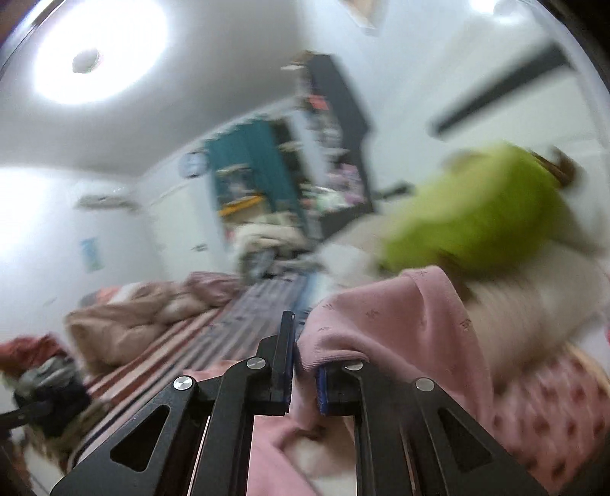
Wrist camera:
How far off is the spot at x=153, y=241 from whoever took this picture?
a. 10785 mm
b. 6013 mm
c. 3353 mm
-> c
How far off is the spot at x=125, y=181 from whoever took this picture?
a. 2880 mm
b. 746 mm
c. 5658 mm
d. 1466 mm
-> a
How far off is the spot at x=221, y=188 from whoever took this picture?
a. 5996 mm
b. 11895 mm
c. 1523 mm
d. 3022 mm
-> d
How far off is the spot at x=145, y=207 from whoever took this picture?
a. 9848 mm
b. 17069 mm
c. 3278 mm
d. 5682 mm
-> c
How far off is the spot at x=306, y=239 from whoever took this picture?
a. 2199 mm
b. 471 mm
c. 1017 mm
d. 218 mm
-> a
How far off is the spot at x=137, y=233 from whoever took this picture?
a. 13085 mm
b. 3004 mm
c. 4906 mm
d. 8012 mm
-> b
